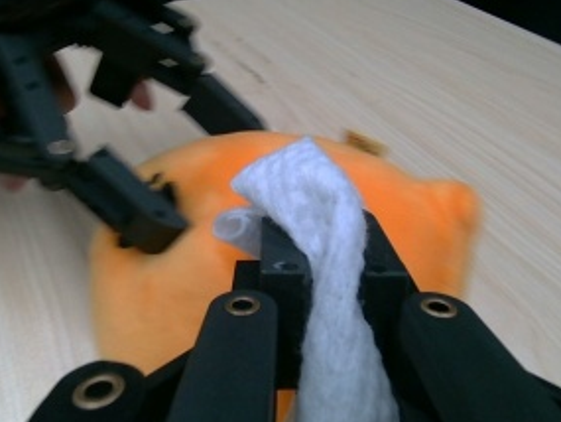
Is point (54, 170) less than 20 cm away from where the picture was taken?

Yes

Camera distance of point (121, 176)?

Depth: 12.2 cm.

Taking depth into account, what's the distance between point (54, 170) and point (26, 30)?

Estimated: 5.7 cm.

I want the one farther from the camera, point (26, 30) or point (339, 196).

Point (26, 30) is further away.

